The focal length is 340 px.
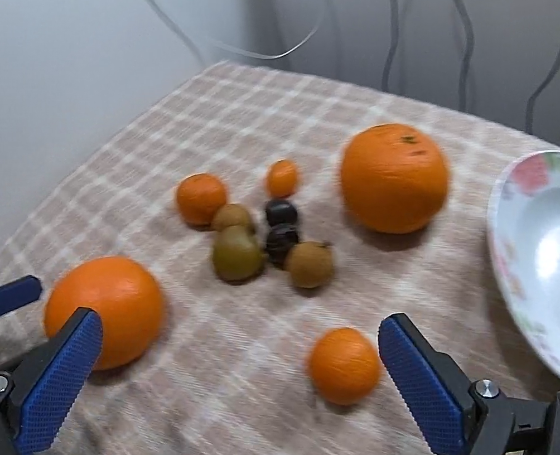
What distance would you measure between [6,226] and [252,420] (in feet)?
1.098

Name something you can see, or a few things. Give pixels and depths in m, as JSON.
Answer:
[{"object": "small mandarin", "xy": [344, 365], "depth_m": 0.140}]

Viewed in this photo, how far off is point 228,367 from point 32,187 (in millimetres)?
304

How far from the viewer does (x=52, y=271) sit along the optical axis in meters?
0.245

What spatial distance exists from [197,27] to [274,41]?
18.1 centimetres

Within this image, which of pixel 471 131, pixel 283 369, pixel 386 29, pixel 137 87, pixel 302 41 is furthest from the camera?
pixel 302 41

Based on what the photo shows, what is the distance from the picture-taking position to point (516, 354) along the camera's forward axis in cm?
15.2

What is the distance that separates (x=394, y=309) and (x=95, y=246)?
0.231 meters

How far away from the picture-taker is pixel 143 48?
360 mm

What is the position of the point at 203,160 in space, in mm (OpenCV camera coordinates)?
(-69, -62, 304)

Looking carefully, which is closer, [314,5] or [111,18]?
[111,18]

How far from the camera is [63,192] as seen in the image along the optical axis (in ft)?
1.034

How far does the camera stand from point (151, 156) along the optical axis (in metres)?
0.325

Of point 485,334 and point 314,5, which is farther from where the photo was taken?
point 314,5

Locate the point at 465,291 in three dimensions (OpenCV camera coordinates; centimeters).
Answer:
(11.3, 3.9, 18.4)

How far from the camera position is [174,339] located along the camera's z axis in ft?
0.640

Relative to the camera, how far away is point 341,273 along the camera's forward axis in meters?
0.210

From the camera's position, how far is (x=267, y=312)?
19.8 centimetres
